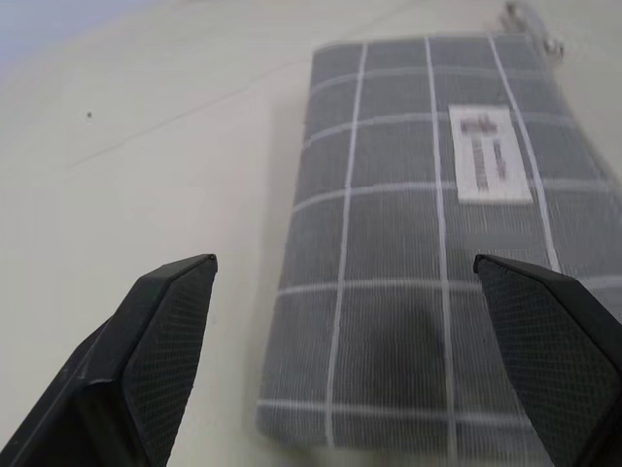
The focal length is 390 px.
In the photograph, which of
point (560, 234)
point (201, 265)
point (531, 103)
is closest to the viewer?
point (201, 265)

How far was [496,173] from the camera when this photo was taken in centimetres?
14.2

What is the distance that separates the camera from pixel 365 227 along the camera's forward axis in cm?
13.9

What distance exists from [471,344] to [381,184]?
0.067 metres

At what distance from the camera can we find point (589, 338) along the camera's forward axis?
0.061m

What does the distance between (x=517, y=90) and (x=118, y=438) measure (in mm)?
192

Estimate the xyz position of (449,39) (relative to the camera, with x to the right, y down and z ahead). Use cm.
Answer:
(7.5, -10.5, 20.4)

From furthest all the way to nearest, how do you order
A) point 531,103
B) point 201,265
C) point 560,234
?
point 531,103
point 560,234
point 201,265

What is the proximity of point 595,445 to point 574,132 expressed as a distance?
132 mm

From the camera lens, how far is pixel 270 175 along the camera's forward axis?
0.680ft

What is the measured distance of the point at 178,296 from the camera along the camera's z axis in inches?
3.02

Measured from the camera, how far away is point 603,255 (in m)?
0.118

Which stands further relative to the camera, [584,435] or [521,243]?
[521,243]

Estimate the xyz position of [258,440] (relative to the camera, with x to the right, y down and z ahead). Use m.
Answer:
(-0.017, 0.067, 0.126)

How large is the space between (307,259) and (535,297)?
0.079m

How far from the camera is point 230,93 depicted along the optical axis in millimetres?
287

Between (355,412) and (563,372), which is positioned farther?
(355,412)

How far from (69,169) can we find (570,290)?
31.8 centimetres

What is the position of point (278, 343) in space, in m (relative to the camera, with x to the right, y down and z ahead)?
(-0.010, 0.036, 0.129)

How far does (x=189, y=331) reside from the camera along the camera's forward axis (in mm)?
83

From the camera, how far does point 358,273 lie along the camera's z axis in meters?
0.130
